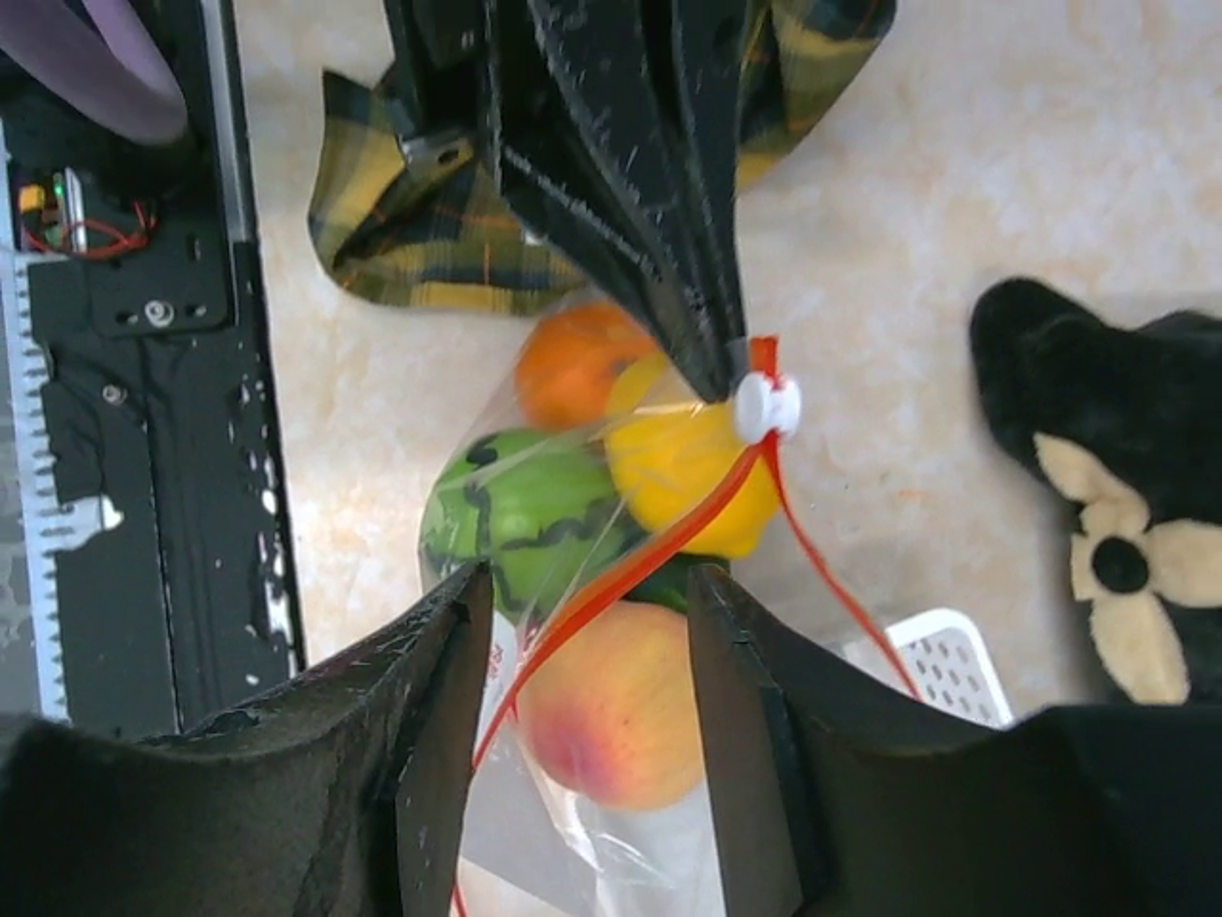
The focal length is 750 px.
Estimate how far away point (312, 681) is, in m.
0.09
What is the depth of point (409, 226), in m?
0.41
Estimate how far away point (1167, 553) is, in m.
0.35
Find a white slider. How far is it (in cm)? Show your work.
Position in the image: (766, 409)
Edge pixels: (736, 407), (800, 407)
Size in pixels = 800 - 736 = 64 px
True size ~ 1.4 cm
Distance = focal length * true size / size in pixels = 750 * 1.4 / 64 = 16.4 cm
